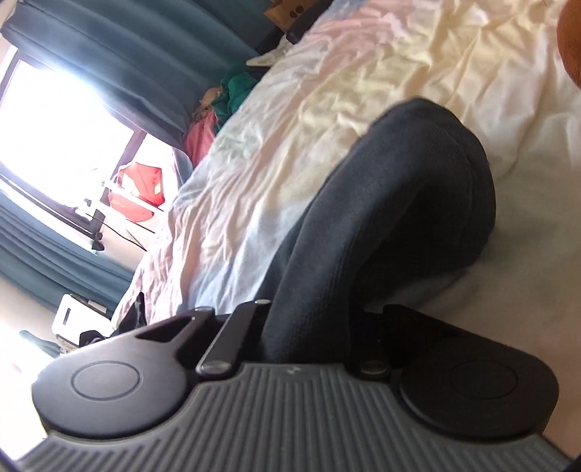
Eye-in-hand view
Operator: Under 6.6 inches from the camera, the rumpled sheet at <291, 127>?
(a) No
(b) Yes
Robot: (a) No
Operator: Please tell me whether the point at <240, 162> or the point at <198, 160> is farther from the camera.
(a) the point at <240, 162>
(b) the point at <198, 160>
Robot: (b) the point at <198, 160>
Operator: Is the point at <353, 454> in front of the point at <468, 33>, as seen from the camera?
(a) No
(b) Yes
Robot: (b) Yes
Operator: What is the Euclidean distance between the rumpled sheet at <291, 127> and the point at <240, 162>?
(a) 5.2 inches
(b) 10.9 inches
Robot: (a) 5.2 inches
